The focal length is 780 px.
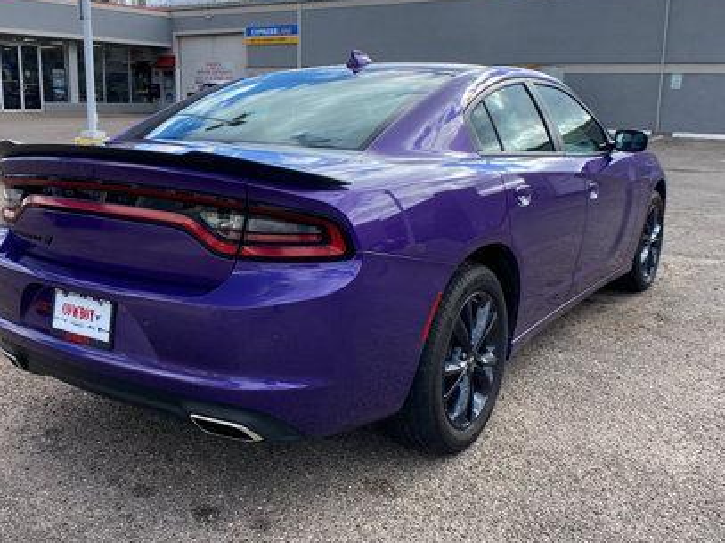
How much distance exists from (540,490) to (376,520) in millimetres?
638

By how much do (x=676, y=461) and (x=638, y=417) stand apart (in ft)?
1.37

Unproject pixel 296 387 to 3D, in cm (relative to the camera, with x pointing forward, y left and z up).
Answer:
(236, 20, -35)

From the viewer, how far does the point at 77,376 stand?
2641 millimetres

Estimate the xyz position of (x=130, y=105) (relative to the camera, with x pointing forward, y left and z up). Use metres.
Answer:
(37.90, 11.33, 8.11)

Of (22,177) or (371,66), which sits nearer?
(22,177)

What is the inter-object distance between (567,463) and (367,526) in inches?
35.8

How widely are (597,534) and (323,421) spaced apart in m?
0.99

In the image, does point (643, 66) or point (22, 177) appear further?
point (643, 66)

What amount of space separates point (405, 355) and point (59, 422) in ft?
5.28

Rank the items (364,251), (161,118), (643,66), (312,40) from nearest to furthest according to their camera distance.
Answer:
(364,251) → (161,118) → (643,66) → (312,40)

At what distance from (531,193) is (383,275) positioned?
121 cm

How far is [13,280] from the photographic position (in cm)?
284

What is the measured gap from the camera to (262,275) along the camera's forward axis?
7.60 ft

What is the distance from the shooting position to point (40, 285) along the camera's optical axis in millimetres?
2733

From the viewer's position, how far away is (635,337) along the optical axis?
465 centimetres

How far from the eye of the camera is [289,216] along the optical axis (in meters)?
2.33

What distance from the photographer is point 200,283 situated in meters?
2.39

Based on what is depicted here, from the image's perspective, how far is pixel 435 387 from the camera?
2831 mm

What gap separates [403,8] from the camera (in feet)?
96.3

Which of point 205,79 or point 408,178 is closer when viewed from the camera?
point 408,178

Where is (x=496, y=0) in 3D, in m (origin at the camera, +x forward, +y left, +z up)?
(27.29, -4.69, 9.50)

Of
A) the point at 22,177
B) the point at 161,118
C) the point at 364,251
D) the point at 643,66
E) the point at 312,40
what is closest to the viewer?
the point at 364,251
